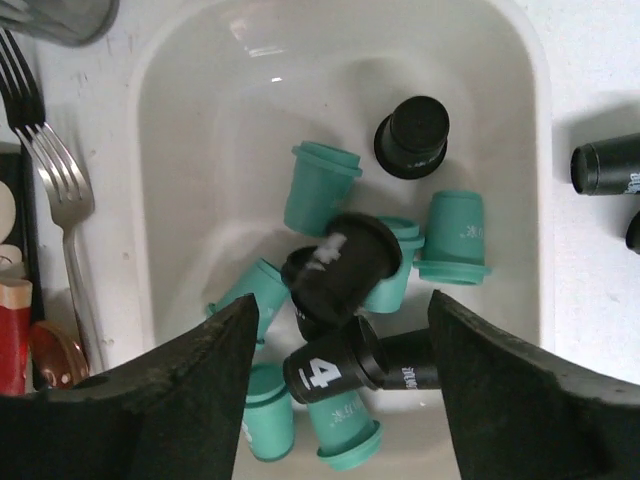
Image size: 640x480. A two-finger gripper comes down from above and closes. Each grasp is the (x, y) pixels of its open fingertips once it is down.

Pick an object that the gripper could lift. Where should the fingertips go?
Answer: [[410, 206], [413, 78]]

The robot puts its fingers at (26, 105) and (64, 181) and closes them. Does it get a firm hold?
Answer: Yes

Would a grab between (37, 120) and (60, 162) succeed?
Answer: Yes

